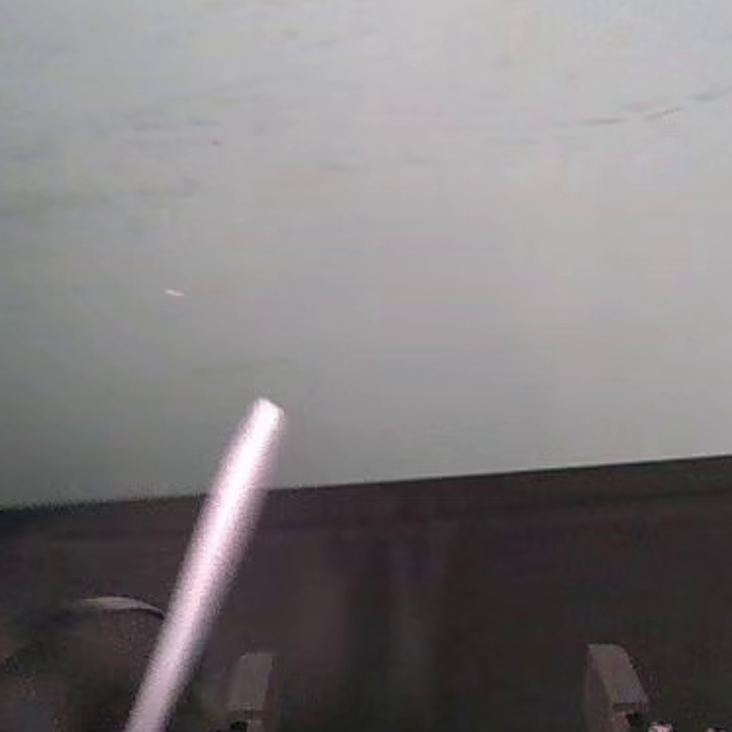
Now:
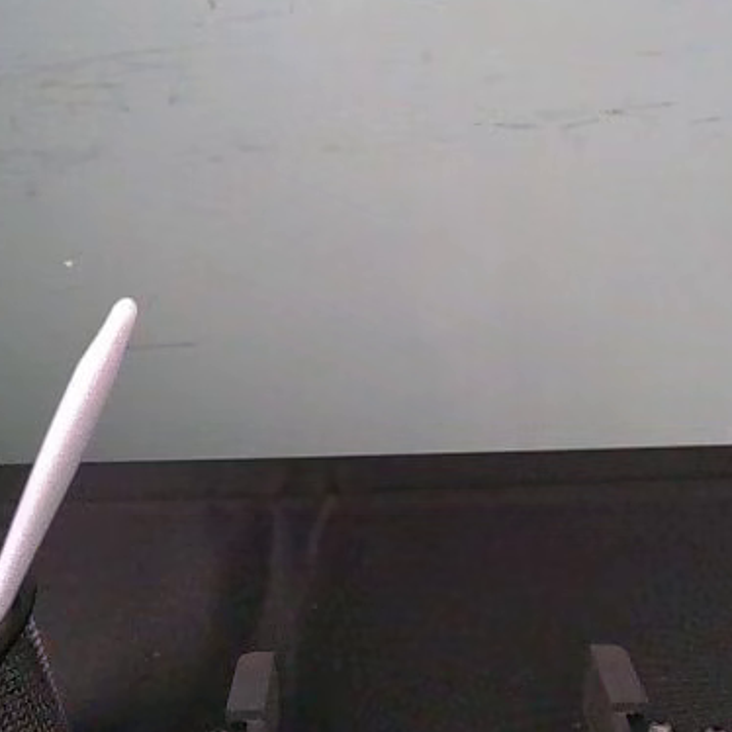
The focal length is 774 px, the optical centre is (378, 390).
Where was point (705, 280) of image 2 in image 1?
out of view
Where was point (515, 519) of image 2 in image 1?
[632, 537]
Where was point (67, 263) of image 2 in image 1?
[171, 292]
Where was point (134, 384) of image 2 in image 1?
[240, 401]
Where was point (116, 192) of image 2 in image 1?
[212, 222]
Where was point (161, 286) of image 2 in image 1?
[258, 309]
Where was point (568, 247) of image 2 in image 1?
[661, 238]
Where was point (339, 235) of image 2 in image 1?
[428, 245]
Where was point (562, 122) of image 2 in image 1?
[648, 114]
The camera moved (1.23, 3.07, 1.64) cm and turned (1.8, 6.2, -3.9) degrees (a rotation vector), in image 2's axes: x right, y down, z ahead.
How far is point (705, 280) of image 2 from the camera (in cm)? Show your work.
Same point in image 1: out of view, so can't triangulate
Estimated depth ≈ 70.4 cm
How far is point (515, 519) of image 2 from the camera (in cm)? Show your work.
Same point in image 1: (632, 537)
Lens distortion: small
Without the rotation = (632, 537) rotated by (-1.8, -6.2, 3.9) degrees = (532, 572)
Shift in y = 572 − 519 = 53 px
Pixels from centre = 572 − 390 = 182 px
Depth = (focal length × move down − pixels from centre × move ahead) ÷ shift = (774 × 3.07 − 182 × 1.64) ÷ 53 = (2376.18 − 298.48) ÷ 53 = 2077.7 ÷ 53 = 39.2 cm
